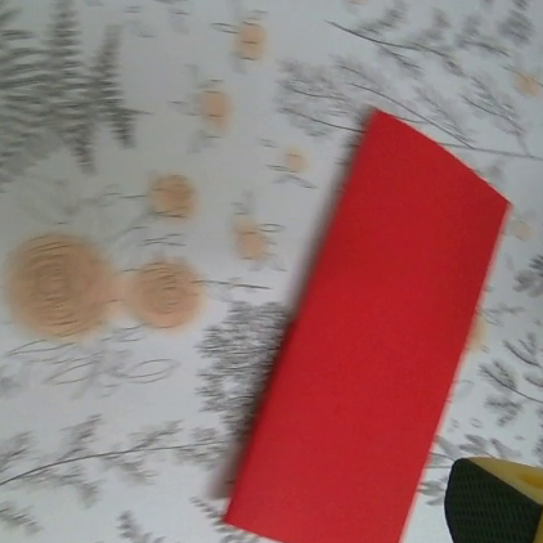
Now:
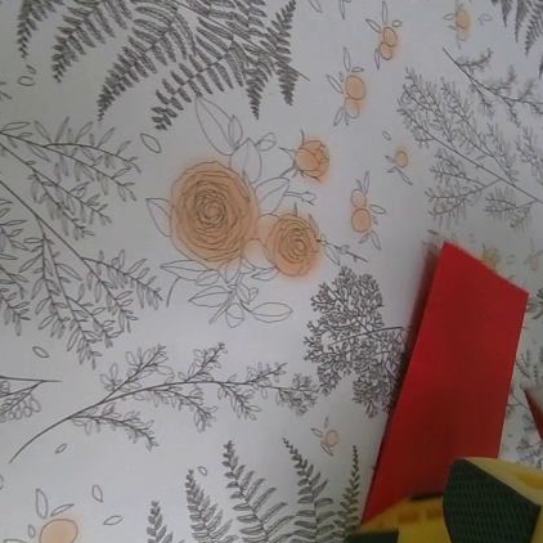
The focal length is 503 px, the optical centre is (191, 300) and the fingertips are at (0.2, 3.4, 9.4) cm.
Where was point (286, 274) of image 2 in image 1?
[161, 328]
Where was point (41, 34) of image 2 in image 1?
out of view
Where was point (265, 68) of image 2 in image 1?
[91, 119]
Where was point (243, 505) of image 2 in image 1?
out of view
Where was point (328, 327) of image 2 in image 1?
[229, 371]
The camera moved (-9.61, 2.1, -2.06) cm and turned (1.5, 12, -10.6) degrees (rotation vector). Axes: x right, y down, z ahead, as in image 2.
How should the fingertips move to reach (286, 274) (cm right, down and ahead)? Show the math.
Match in image 1: (161, 328)
Lens distortion: small
Without the rotation = (161, 328) rotated by (-1.5, -12, 10.6) degrees = (47, 326)
Disparity in x = 47 - 286 = -239 px
Pixels from centre = 47 - 191 = -144 px
Depth = (focal length * move right - pixels from centre * move ahead) / disparity = (503 * (-9.61) - (-144) * (-2.06)) / (-239) = (-4833.83 - 296.64) / (-239) = -5130.47 / (-239) = 21.5 cm
Right of the camera = (x - centre x) * depth / focal length = (286 - 191) * 21.5 / 503 = 4.1 cm
Down from the camera = (y - centre y) * depth / focal length = (274 - 300) * 21.5 / 503 = -1.1 cm
Offset = (right, down, depth) - fingertips = (4.1, -1.1, 21.5) - (0.2, 3.4, 9.4) = (3.9, -4.5, 12.1) cm
Between the fingers? no
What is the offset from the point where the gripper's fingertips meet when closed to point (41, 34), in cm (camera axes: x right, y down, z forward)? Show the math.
Match in image 1: out of view, so can't triangulate
Depth: about 16.4 cm
Right of the camera = (x - centre x) * depth / focal length = (41 - 191) * 16.4 / 503 = -4.9 cm
Down from the camera = (y - centre y) * depth / focal length = (34 - 300) * 16.4 / 503 = -8.7 cm
Offset = (right, down, depth) - fingertips = (-4.9, -8.7, 16.4) - (0.2, 3.4, 9.4) = (-5.1, -12.1, 7.0) cm
Between the fingers? no
